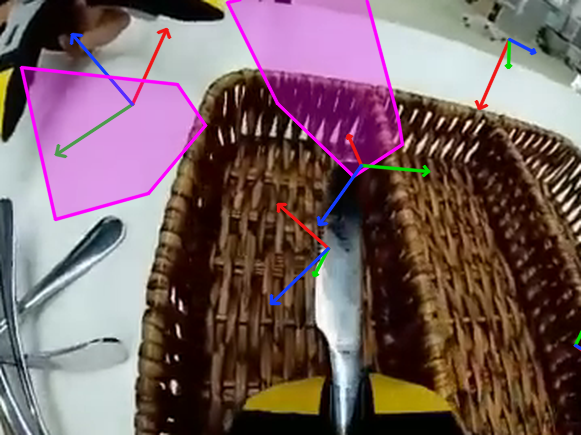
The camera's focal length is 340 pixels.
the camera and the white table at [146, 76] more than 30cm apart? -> Nope.
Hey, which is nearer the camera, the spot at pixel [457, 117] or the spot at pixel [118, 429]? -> The spot at pixel [118, 429].
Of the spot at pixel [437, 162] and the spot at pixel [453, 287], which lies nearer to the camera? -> The spot at pixel [453, 287].
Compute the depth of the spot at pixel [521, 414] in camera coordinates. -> Around 13.4cm.
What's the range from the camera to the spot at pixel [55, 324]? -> Around 12.3cm.
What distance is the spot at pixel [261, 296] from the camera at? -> Around 15.8cm.
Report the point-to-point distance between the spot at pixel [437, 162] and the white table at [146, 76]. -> Around 22.7cm.
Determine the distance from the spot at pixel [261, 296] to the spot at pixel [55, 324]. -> Around 10.1cm.
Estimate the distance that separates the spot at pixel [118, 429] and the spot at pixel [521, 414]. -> Around 20.2cm.
